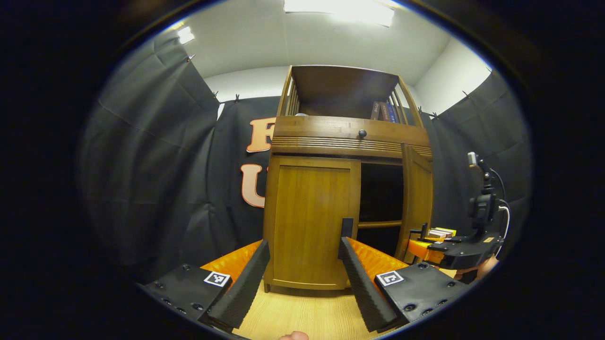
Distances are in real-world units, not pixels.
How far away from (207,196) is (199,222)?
0.232 meters

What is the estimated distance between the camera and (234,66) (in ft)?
6.156

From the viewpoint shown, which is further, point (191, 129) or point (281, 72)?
point (281, 72)

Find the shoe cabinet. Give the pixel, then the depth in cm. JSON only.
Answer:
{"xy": [331, 137], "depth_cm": 47.3}

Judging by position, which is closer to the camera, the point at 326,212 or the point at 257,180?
the point at 326,212

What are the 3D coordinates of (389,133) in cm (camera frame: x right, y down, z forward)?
(30.9, -15.9, 45.1)

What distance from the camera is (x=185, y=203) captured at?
0.762 m

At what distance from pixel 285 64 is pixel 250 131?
6.198 feet

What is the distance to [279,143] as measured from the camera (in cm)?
48.5

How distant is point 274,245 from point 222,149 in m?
0.969

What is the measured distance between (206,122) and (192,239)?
100.6 cm

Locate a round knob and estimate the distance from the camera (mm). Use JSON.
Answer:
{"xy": [362, 133], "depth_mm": 436}

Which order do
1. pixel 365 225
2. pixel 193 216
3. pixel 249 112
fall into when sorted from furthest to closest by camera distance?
pixel 249 112 → pixel 193 216 → pixel 365 225

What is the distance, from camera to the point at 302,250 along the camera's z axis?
42.1cm

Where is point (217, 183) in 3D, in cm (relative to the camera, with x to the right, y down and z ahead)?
(-63.8, 8.8, 101.2)

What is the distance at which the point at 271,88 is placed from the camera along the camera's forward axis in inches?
70.49

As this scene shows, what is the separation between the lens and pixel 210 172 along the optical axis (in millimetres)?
993

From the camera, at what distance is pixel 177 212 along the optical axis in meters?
0.679

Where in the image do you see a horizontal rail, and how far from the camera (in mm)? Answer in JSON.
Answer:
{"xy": [379, 224], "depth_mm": 424}

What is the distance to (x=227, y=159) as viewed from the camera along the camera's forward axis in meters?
1.072
